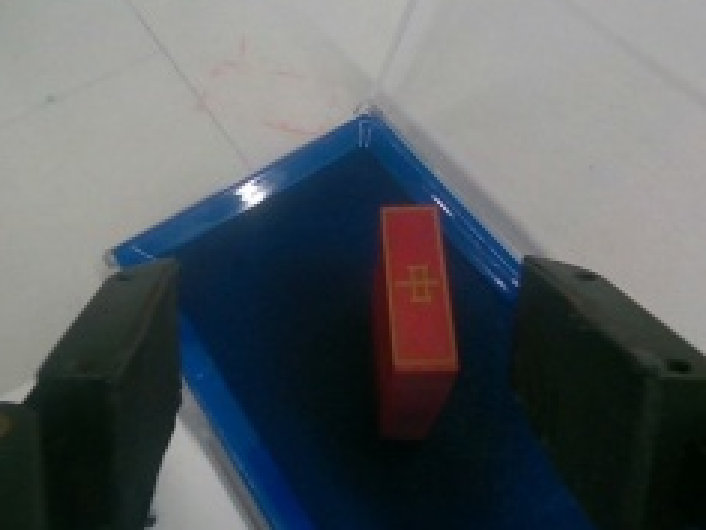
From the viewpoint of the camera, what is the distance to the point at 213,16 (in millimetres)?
231

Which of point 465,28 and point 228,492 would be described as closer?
point 228,492

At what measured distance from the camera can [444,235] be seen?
0.167m

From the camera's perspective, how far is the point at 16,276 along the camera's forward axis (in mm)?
177

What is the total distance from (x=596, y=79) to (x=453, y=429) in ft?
0.434

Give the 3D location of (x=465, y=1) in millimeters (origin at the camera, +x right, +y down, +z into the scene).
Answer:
(39, -93, 234)

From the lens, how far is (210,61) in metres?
0.220

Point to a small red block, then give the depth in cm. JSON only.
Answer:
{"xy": [414, 318], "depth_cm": 10.8}

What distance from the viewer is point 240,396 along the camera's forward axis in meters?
0.145

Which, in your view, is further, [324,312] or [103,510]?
[324,312]

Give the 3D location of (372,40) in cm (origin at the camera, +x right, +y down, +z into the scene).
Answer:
(0.6, -7.7, 22.5)

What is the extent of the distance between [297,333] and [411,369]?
0.054 metres

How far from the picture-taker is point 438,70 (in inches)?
8.58

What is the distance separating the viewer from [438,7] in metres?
0.233

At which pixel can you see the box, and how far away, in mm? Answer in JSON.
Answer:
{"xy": [315, 300], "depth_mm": 157}

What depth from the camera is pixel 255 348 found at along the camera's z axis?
0.151m

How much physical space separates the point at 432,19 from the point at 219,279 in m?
0.129

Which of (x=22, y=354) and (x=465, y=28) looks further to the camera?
(x=465, y=28)

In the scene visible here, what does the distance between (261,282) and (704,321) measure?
0.371 feet
